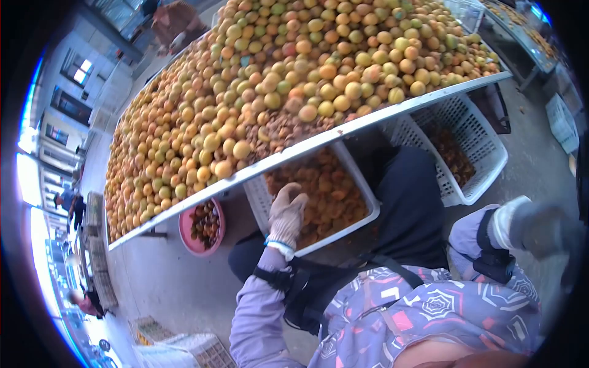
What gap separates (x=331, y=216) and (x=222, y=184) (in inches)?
14.40

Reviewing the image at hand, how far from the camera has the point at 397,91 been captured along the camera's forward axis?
1.223 ft

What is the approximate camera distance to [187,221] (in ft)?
3.09

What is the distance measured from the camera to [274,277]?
291 millimetres

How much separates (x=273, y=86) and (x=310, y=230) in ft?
1.62

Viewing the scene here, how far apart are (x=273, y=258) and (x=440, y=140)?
34.00 inches

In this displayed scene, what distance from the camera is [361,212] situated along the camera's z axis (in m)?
0.67

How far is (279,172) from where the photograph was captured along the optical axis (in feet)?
2.67

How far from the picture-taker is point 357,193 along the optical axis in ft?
2.20

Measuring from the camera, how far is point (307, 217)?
2.182 ft

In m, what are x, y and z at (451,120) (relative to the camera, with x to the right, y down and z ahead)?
(0.689, -0.273, 0.665)

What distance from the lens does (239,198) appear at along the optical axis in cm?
84.6

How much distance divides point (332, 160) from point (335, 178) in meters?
0.11

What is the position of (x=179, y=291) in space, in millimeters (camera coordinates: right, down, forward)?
(-929, 841, 973)

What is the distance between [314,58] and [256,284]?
559 millimetres

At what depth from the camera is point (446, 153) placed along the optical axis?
2.323 ft

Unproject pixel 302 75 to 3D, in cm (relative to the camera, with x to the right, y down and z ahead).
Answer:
(-0.8, -26.6, 43.7)
